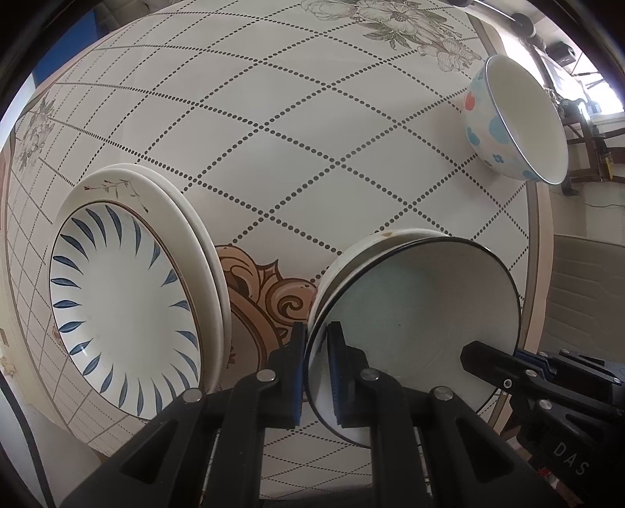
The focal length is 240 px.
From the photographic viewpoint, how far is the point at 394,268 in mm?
131

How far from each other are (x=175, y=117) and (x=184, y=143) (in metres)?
0.029

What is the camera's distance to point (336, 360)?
86mm

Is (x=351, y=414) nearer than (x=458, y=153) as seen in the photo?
Yes

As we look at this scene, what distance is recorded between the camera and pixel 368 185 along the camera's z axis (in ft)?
0.527

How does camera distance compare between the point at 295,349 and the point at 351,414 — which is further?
the point at 295,349

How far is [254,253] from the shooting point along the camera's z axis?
16.4cm

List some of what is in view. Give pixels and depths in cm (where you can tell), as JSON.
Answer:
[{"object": "plain white bowl", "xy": [352, 258]}, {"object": "blue-leaf plate", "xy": [117, 309], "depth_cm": 14.5}, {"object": "chair seat", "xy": [586, 285]}]

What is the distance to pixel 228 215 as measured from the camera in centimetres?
15.9

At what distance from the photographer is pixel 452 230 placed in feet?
0.554

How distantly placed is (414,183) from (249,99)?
0.141 metres

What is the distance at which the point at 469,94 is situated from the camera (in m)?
0.118

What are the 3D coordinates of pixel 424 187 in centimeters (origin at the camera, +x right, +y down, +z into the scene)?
(8.4, -5.9, 16.3)

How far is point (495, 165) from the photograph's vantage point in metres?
0.138

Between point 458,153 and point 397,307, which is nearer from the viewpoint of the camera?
point 397,307

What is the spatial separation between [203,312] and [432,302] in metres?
0.136

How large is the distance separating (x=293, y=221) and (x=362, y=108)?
0.102 metres

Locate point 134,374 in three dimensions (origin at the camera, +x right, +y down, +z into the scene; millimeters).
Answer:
(-157, 96, 151)
